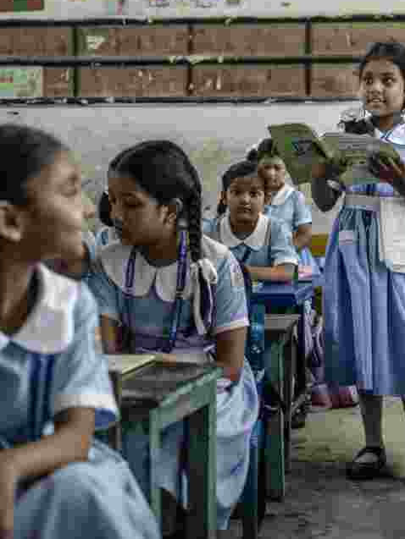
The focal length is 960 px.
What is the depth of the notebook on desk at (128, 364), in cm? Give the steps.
Endpoints: (107, 361), (155, 360)
Real size ≈ 8.9 cm
Size in pixels = √((155 - 107)² + (361 - 360)²) = 48 px
Distance = focal length · real size / size in pixels = 960 · 8.9 / 48 = 178.0 cm
